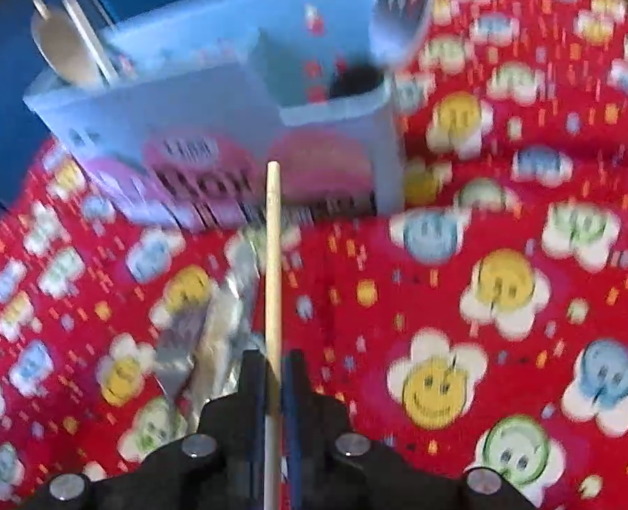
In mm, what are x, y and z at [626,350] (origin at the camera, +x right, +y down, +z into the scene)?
(131, 39, 140)

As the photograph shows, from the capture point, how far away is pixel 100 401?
20.3cm

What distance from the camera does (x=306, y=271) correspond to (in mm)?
210

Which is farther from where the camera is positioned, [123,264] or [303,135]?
[123,264]

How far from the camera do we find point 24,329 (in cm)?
25.2

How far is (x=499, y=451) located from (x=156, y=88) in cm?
19.9

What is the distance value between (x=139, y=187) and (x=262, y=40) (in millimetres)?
106

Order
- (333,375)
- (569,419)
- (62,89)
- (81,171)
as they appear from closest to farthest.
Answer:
(569,419) < (333,375) < (62,89) < (81,171)

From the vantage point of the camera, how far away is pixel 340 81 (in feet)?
0.532

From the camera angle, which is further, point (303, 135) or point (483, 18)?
point (483, 18)

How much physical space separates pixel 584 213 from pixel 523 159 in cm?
6.1

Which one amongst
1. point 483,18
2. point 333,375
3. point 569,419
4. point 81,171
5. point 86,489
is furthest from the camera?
point 81,171

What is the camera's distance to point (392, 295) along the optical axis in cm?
18.9

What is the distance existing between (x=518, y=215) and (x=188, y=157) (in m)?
0.161

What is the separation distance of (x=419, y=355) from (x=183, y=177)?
14.4cm

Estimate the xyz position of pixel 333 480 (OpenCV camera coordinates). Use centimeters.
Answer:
(0.4, 4.3, 7.3)

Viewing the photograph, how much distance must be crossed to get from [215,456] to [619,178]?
244 mm

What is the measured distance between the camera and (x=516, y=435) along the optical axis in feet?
0.457

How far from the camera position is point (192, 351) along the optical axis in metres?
0.192

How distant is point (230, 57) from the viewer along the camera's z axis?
14.6 centimetres

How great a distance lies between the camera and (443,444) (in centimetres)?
14.7

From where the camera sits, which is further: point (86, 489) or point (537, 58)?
point (537, 58)

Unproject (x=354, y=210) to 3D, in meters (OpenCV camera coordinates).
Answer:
(0.021, -0.023, 0.219)
